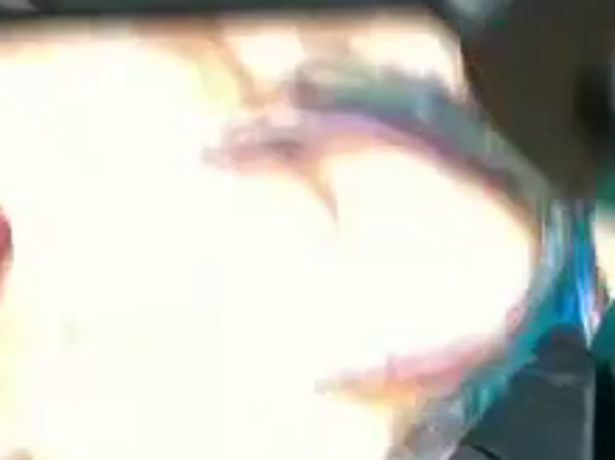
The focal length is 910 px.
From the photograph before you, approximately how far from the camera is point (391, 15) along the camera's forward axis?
0.70 m

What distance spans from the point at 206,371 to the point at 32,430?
6.7cm

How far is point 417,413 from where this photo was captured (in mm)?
379

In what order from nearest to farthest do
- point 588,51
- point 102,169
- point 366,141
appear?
1. point 588,51
2. point 102,169
3. point 366,141

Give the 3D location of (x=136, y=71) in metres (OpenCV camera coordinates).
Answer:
(-0.099, -0.096, 0.583)

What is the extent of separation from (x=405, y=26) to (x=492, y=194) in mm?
217

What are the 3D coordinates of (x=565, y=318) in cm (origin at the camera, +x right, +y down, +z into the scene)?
(12.0, 4.2, 41.0)

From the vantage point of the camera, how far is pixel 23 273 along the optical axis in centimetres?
42.9

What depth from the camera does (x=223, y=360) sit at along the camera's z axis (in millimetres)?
398

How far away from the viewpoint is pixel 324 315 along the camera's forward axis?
0.42m

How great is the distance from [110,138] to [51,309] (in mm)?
135

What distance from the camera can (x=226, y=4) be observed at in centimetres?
65.3

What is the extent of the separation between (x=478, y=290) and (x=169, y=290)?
5.73 inches

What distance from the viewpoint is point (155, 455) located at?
357mm

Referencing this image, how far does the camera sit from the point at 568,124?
0.15 metres

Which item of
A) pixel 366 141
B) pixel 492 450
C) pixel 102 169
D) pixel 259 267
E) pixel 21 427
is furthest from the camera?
pixel 366 141

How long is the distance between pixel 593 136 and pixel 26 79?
46.7 centimetres

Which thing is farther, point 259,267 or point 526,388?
point 259,267

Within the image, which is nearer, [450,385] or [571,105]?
[571,105]

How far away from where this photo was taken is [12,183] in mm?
480

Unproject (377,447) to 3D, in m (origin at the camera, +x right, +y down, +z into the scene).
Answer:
(0.029, 0.087, 0.367)

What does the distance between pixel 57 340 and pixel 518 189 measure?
256 mm

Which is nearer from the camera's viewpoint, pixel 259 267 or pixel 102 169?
pixel 259 267
